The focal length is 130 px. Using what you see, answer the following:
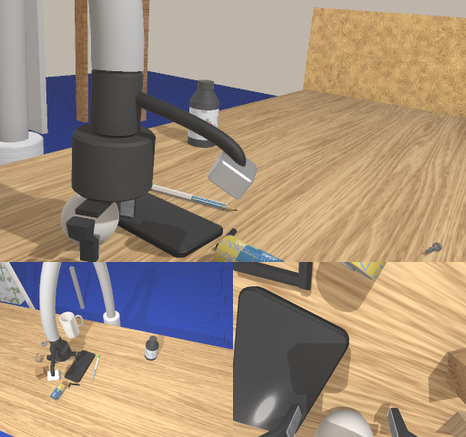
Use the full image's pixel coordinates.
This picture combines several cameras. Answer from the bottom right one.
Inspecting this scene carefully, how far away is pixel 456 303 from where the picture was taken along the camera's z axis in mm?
84

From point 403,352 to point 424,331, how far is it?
2.2 cm

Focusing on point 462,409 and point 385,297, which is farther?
point 462,409

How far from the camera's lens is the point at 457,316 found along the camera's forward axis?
0.088 m

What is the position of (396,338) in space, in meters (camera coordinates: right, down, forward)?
(0.036, -0.008, 0.098)

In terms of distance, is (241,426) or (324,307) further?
(241,426)

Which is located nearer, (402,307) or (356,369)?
(402,307)

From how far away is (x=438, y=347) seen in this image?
0.100 meters

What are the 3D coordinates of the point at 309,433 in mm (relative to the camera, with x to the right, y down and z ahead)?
(-53, 111, 169)

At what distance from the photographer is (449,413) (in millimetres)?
141

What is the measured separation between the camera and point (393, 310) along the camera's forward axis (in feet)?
0.286

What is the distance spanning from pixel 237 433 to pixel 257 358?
152 millimetres

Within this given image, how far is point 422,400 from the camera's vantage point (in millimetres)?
131

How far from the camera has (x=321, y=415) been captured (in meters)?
0.149

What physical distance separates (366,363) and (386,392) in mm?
42

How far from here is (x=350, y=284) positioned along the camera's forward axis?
80 millimetres

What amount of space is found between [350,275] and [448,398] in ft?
0.482
